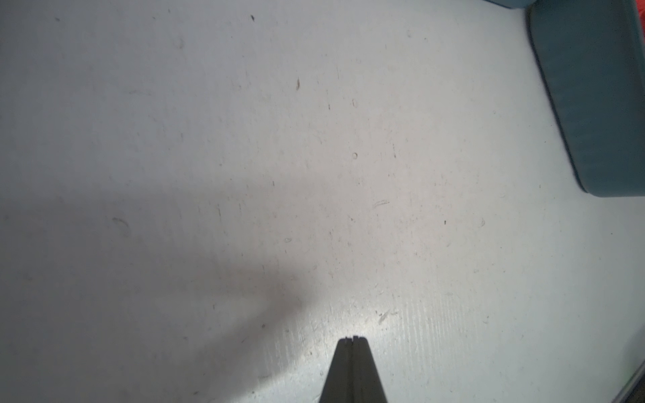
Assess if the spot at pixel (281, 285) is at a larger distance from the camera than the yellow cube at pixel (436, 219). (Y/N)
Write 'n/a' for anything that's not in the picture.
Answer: n/a
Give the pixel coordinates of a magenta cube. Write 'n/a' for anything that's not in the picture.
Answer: n/a
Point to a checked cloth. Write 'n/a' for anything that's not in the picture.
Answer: n/a
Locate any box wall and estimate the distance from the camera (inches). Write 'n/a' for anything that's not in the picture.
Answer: (593, 104), 8.5 inches
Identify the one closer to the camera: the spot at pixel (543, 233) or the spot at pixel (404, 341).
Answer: spot at pixel (404, 341)
